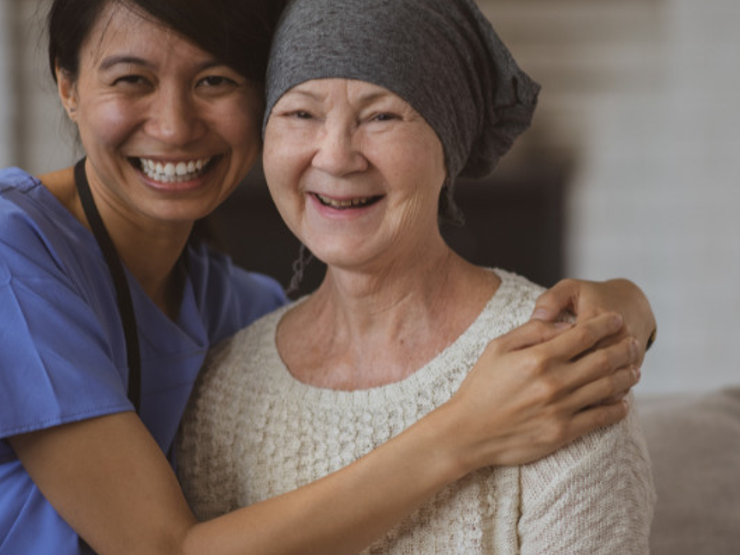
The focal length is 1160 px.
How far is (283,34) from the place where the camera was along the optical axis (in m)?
1.19

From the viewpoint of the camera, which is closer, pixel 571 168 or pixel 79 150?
pixel 79 150

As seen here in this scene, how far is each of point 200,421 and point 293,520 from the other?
281mm

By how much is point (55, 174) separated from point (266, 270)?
2679mm

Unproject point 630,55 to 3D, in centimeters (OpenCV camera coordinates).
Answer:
(90, -77, 398)

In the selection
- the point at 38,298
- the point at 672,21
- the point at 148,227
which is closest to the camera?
the point at 38,298

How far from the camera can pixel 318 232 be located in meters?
1.18

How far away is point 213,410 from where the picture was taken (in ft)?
4.34

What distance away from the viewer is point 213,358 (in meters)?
1.40

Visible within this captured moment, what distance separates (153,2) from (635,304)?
1.99 feet

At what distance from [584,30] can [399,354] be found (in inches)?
117

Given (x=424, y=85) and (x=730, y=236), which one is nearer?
(x=424, y=85)

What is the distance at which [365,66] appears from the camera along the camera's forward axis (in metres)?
1.11

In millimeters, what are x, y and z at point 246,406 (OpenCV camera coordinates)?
(-136, 143, 1291)

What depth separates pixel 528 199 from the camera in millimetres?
4045

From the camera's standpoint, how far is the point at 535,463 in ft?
3.61

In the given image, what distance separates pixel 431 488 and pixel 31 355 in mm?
396

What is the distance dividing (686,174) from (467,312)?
2922 millimetres

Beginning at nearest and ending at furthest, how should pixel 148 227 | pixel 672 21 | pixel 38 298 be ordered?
1. pixel 38 298
2. pixel 148 227
3. pixel 672 21

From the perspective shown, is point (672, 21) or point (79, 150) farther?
point (672, 21)

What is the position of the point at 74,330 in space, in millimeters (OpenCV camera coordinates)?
(-285, 52, 1138)

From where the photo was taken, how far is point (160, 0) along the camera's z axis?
47.6 inches

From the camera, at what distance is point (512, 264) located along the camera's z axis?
4.03m
